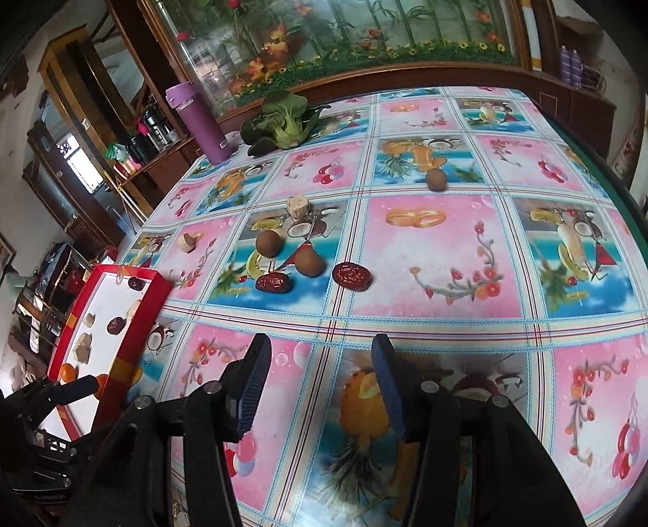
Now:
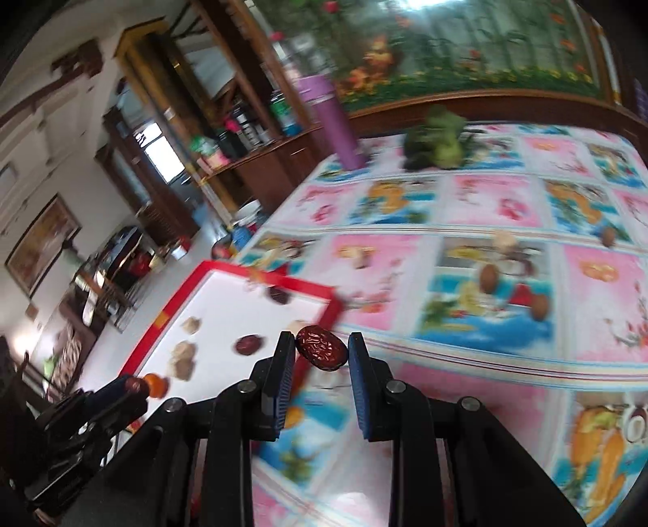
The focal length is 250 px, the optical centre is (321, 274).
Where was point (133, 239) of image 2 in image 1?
[64, 256]
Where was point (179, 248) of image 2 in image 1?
[107, 258]
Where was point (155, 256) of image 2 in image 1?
[87, 270]
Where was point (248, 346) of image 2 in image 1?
[115, 326]
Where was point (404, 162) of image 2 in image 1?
[248, 150]
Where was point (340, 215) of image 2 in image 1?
[193, 208]
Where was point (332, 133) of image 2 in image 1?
[198, 134]
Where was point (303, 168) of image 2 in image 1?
hidden
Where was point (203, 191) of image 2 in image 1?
[122, 198]
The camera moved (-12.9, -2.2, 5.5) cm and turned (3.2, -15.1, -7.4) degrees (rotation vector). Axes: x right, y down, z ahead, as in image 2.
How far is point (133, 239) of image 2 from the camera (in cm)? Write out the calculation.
Same point in image 1: (64, 256)
Lens distortion: too large to triangulate
Estimated depth ≈ 279.6 cm
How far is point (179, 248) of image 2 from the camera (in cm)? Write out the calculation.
Same point in image 1: (107, 258)
Lens distortion: too large to triangulate
Estimated depth ≈ 295.5 cm
